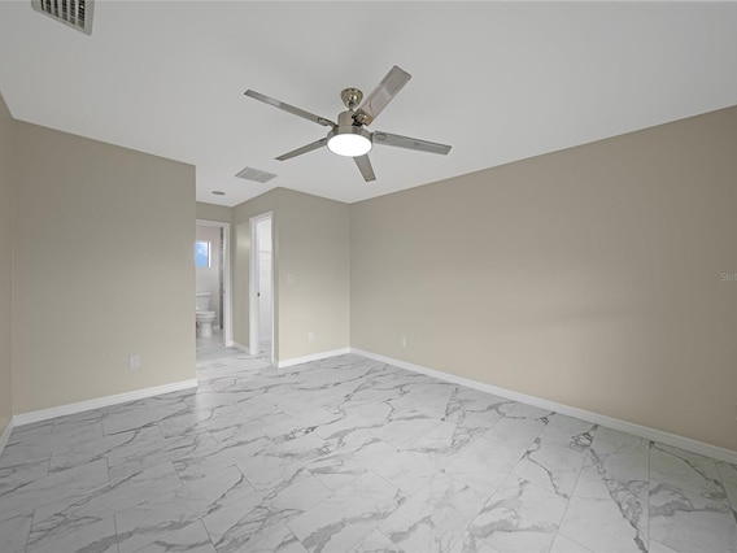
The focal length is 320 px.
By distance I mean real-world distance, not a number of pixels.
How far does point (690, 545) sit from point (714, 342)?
1437mm

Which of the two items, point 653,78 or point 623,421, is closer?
point 653,78

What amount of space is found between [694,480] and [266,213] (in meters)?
4.71

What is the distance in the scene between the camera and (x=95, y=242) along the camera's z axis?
2730 mm

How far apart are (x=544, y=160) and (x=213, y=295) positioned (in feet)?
22.2

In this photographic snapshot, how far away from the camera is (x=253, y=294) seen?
4.81 m

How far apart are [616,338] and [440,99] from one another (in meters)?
2.36

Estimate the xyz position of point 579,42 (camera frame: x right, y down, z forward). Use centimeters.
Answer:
(106, -119, 167)

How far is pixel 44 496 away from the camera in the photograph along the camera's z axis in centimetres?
166

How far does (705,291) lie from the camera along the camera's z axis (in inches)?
93.5

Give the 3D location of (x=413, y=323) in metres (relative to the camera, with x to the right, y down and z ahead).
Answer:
(0.57, 0.63, 4.22)

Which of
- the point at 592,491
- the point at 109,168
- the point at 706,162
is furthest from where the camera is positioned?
the point at 109,168

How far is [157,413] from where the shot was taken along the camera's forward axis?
2.69m

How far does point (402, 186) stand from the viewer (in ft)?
13.7

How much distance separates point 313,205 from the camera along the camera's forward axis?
4.58m

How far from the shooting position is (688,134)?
2.43 meters

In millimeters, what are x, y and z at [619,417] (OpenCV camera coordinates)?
(2026, 1147, 2689)

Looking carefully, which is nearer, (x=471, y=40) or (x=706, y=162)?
(x=471, y=40)

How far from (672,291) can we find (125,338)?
463cm

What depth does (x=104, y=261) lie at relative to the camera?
278 cm

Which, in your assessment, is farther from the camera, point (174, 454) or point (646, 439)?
point (646, 439)

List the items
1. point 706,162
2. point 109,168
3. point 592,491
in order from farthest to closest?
point 109,168 → point 706,162 → point 592,491

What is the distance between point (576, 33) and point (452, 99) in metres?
0.71
